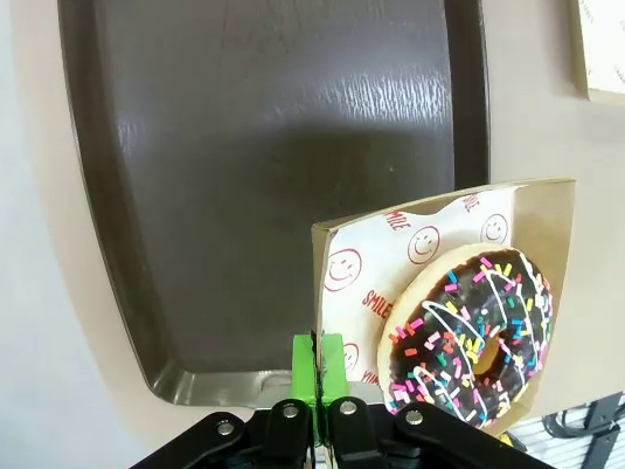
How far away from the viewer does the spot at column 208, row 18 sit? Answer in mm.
approximately 258 mm

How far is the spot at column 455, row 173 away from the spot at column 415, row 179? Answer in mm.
approximately 31 mm

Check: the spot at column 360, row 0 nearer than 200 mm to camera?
no

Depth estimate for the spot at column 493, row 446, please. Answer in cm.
approximately 8.6 cm

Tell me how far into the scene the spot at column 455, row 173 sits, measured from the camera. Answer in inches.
approximately 11.6 in

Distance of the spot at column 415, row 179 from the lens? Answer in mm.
approximately 297 mm

